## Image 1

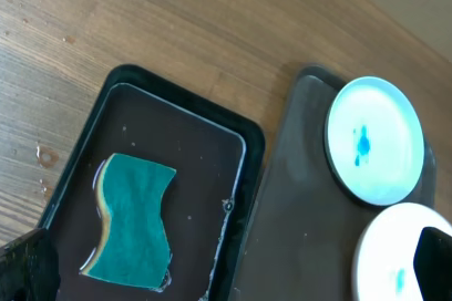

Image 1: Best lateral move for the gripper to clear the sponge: right.
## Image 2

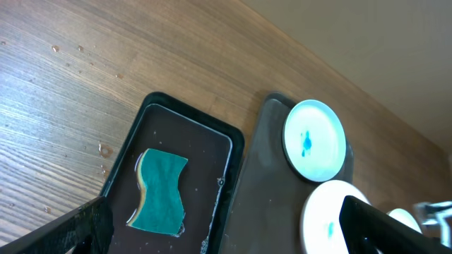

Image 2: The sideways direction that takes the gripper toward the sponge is left.
